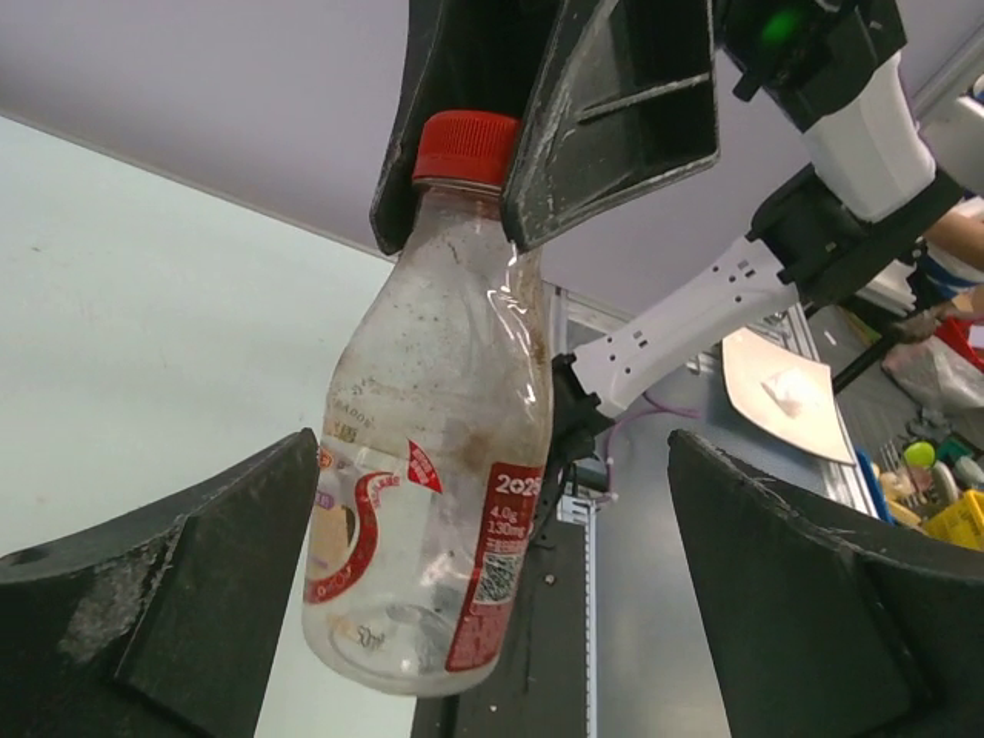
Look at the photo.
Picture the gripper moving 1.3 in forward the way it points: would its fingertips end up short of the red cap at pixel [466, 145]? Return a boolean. true
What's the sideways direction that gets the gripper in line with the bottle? left
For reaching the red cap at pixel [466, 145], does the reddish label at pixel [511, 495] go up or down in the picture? up
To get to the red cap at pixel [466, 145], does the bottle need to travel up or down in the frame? up
